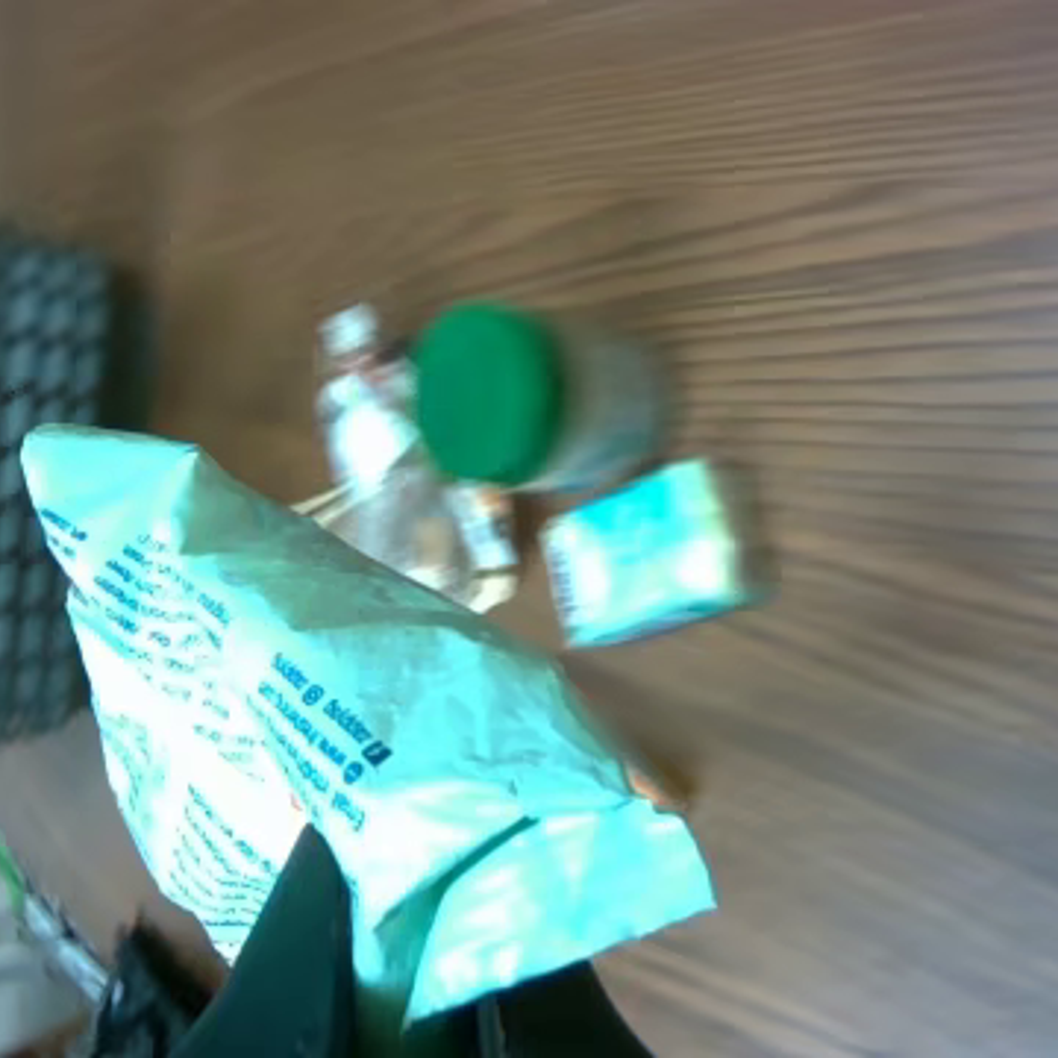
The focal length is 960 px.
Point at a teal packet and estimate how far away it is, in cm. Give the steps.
Pixel: (645, 553)
Endpoints: (627, 486), (668, 627)
Apparent size = √((668 - 627)² + (627 - 486)²) = 147 px
Physical size ≈ 5.4 cm
Depth = focal length · physical size / apparent size = 960 · 5.4 / 147 = 35.3 cm
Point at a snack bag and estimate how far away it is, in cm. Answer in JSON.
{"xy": [318, 700], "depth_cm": 8.6}
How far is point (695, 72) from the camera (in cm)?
37.1
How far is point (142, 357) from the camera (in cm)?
68.6
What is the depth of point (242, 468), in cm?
59.9
